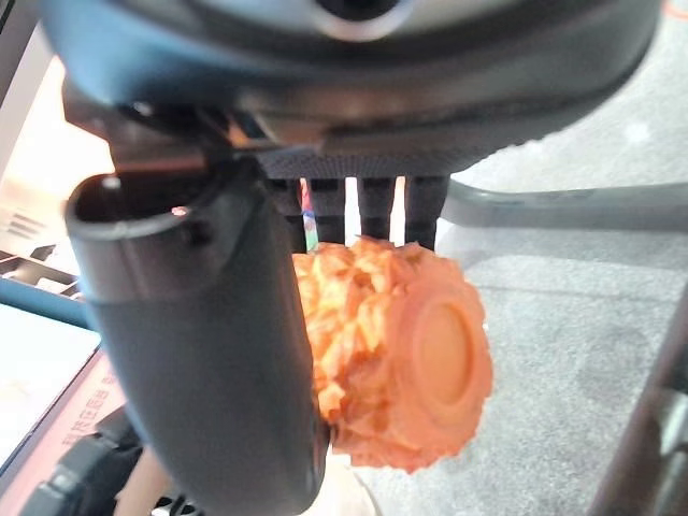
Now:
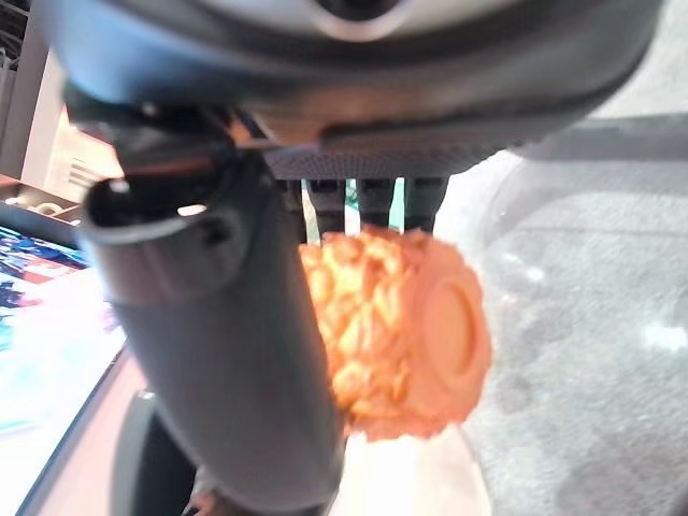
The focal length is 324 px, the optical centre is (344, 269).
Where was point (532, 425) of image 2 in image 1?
[474, 485]
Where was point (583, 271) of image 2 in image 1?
[509, 327]
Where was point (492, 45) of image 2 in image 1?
on the gripper
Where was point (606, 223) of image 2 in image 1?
[524, 282]
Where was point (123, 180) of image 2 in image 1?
on the gripper
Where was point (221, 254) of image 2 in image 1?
on the gripper
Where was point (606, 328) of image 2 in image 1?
[532, 382]
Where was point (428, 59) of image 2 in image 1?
on the gripper
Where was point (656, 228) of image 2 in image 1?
[564, 288]
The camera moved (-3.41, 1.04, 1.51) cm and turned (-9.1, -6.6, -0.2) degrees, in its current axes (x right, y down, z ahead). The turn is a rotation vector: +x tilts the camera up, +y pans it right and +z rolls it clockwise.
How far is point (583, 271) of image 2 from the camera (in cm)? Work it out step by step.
In image 1: (509, 327)
Lens distortion: small
Without the rotation = (509, 327) rotated by (9.1, 6.6, 0.2) degrees = (556, 278)
Parallax in x = 556 - 583 = -27 px
Pixels from centre = 556 - 344 = 212 px
Depth = (focal length × move right - pixels from centre × move ahead) / parallax = (324 × (-3.41) - 212 × 1.51) / (-27) = (-1104.84 - 320.12) / (-27) = -1424.96 / (-27) = 52.8 cm
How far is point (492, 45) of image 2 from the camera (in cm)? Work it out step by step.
In image 1: it moves with the camera, so can't triangulate
Estimated depth ≈ 4.3 cm
